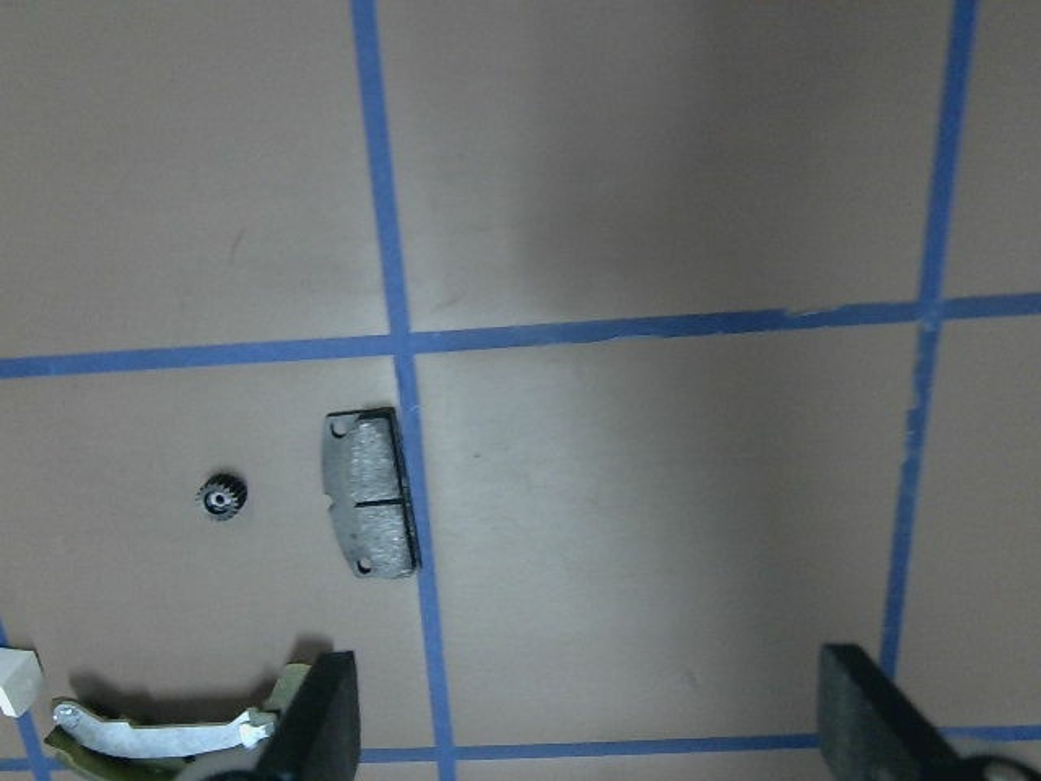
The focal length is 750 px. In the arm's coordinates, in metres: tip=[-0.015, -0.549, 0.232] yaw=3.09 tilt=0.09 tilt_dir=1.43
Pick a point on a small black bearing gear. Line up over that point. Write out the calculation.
Small black bearing gear: at (222, 495)
Spot straight below the gripper: (554, 408)
Gap right in the picture ≈ -0.182 m
Gap up in the picture ≈ -0.044 m
Picture right, in the arm's axes = (cos(yaw), sin(yaw)) = (cos(3.09), sin(3.09)) = (-0.999, 0.052)
Picture up, in the arm's axes = (-sin(yaw), cos(yaw)) = (-0.052, -0.999)
Move = gap right × picture right + gap up × picture up = -0.182 × (-0.999, 0.052) + (-0.044) × (-0.052, -0.999) = (0.184, 0.034) m
New position = tip + move = (-0.015, -0.549) + (0.184, 0.034) = (0.169, -0.515) m
Length of the move = √(0.184² + 0.034²) = 0.187 m
Lined up to begin with (within 0.02 m)? 0.187 ≥ 0.02, so no
